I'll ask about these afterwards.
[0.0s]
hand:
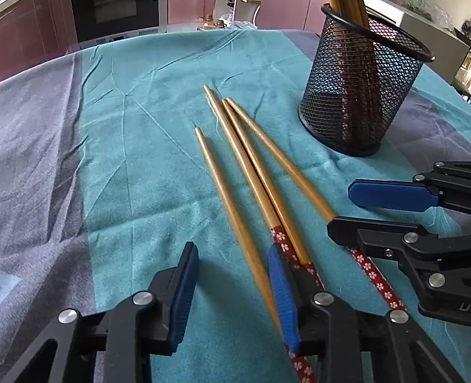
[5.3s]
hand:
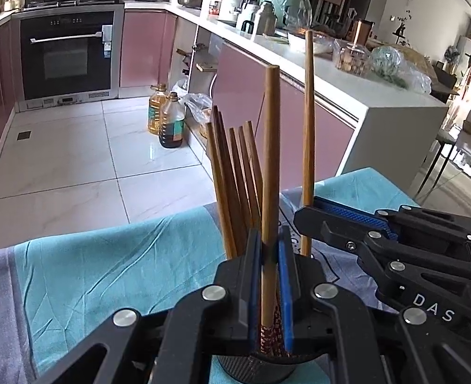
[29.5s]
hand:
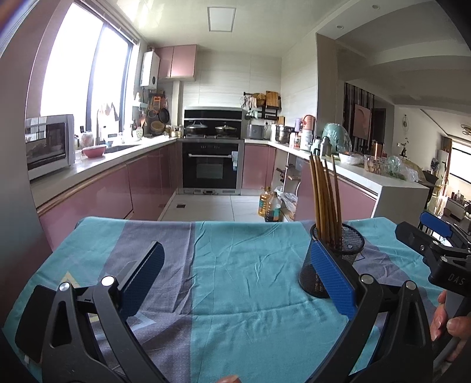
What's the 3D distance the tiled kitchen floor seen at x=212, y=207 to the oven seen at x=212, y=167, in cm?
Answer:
57.5
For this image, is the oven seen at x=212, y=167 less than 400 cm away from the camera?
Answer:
yes
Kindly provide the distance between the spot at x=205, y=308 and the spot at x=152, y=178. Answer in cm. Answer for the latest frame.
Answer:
150.0
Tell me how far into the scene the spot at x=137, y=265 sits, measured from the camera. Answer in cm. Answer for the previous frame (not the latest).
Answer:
30.6
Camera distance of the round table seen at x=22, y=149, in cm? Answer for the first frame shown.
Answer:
15.0
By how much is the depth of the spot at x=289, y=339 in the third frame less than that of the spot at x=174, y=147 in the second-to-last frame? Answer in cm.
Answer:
163.1
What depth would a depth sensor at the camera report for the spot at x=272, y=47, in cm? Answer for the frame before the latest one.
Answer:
94.6
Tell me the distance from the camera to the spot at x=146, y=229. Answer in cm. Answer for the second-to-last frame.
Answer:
33.3
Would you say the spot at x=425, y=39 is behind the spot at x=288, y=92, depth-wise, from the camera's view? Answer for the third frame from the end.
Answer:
yes
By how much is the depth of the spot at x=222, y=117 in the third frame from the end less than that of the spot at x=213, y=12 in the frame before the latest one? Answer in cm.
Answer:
136.2
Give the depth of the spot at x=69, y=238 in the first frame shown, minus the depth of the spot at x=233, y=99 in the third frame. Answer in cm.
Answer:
-253.0
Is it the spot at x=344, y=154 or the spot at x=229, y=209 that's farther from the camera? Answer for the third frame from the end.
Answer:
spot at x=344, y=154
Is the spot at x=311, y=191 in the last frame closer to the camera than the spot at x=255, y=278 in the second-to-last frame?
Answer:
no
